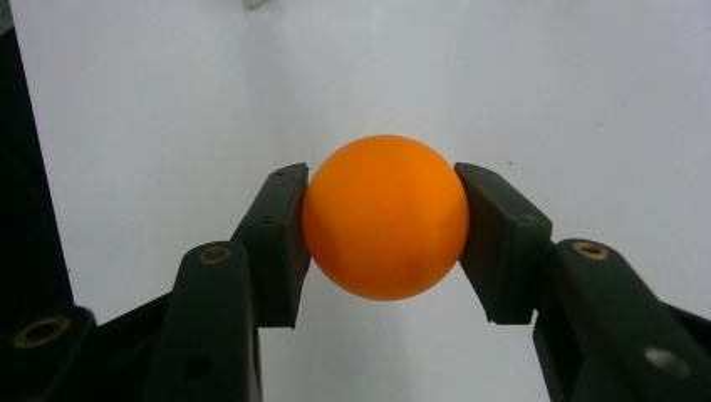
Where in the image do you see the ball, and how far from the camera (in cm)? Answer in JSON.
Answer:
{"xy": [384, 216], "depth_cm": 8.6}

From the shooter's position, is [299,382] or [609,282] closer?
[609,282]

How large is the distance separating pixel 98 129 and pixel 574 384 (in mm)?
288

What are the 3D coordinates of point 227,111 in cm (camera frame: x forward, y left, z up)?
(23.8, 8.3, 5.8)

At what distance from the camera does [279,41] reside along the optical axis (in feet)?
0.783

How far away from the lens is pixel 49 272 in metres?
0.343

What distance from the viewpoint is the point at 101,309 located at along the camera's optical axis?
233 millimetres

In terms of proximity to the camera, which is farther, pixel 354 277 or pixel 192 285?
pixel 354 277

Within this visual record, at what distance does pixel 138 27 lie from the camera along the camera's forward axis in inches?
9.68

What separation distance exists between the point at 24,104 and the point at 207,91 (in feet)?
0.832

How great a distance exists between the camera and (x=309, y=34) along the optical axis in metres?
0.238

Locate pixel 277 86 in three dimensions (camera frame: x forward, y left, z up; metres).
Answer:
(0.237, 0.050, 0.074)

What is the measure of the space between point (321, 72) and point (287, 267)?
0.185 m

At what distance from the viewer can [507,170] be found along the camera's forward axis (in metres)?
0.223

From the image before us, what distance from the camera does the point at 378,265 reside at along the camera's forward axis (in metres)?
0.087

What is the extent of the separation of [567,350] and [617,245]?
0.191 meters

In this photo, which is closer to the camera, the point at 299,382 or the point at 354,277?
the point at 354,277

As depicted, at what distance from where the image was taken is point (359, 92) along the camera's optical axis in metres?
0.233
